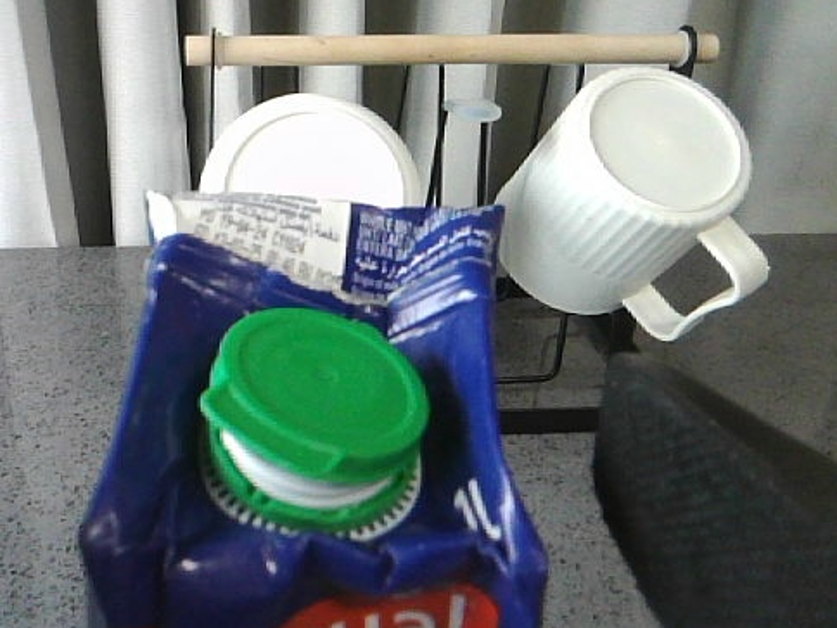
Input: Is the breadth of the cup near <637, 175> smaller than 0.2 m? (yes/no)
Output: yes
